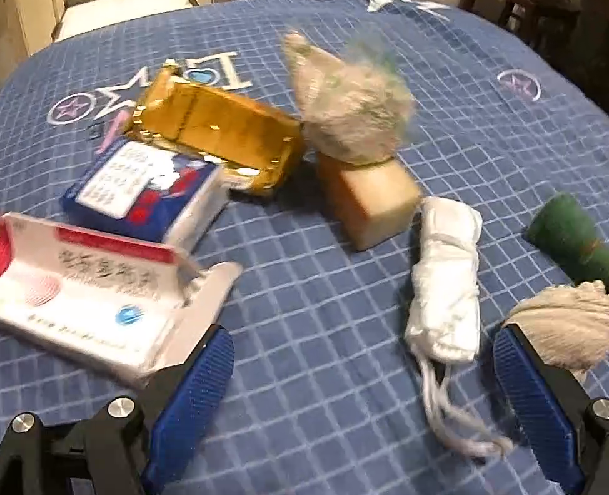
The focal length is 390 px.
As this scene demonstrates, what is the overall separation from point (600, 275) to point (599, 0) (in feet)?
3.755

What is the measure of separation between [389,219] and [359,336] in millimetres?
57

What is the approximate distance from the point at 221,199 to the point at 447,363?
13.6 cm

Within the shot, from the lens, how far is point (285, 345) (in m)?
0.163

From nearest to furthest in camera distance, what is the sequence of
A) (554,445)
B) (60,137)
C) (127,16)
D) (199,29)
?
(554,445), (60,137), (199,29), (127,16)

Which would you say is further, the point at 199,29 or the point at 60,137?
the point at 199,29

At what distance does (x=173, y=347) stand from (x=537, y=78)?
1.359 ft

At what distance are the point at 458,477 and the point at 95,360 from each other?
156 millimetres

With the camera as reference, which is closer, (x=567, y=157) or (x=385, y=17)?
(x=567, y=157)

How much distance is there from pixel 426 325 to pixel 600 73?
1656 millimetres

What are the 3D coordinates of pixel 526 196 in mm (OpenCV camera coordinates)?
(145, -33, 221)

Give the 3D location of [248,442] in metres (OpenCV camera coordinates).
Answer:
(-0.024, 0.077, 0.138)

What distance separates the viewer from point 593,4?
724 millimetres

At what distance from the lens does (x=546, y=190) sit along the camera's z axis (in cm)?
22.5

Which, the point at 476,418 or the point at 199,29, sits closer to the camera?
the point at 476,418

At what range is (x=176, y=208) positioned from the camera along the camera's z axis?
0.172 m

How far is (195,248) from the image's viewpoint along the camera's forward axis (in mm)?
191

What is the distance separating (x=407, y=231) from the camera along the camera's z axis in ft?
0.658

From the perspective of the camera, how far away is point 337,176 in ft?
0.607

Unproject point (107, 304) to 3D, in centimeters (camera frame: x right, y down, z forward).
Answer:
(-9.0, 2.6, 15.7)

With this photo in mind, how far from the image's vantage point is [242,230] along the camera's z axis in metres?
0.199

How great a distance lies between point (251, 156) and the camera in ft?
0.655

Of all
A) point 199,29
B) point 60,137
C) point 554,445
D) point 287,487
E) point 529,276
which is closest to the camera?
point 554,445
